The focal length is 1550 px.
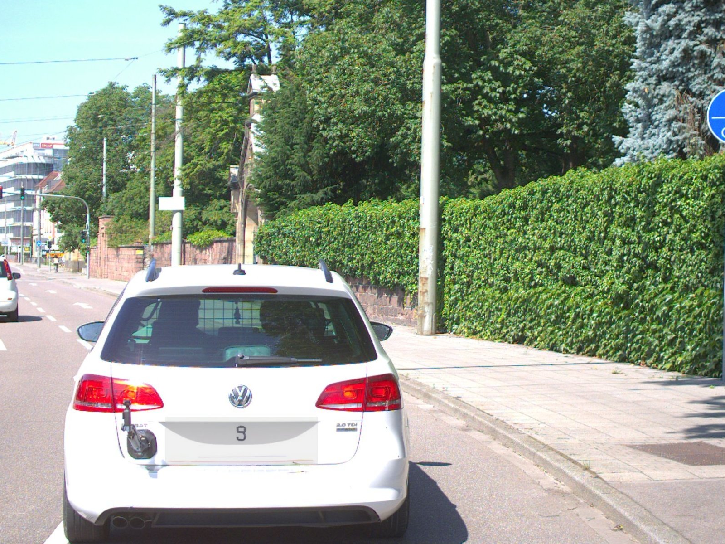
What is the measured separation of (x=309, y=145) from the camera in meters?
41.3

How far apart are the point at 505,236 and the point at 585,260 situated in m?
3.47

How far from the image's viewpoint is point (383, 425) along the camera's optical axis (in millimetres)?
6976

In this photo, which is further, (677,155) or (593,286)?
(593,286)

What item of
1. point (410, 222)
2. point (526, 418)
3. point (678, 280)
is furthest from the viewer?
point (410, 222)

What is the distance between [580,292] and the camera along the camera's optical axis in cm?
2153

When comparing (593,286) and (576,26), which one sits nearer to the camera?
(593,286)

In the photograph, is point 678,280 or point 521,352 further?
point 521,352

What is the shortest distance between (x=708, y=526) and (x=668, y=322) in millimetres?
10884

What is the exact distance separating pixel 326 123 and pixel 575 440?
3072 centimetres

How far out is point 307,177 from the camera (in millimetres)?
42031

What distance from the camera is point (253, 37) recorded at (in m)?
46.6

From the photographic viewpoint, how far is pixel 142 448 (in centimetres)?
649

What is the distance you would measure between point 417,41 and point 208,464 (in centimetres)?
3239

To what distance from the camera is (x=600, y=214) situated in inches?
818

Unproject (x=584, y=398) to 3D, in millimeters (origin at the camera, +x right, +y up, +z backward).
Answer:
(2032, -1149, -14204)

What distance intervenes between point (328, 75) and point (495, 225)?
16.6 m

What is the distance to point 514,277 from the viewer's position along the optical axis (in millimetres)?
24553

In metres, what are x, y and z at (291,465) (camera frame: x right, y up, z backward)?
(-0.32, -0.86, -6.92)

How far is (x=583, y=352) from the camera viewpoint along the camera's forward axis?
20.5m

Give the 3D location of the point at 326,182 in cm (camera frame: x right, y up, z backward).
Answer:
(-98, 241, -4210)

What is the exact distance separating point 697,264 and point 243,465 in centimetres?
1177

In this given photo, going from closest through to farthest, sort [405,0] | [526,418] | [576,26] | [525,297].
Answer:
[526,418] → [525,297] → [576,26] → [405,0]
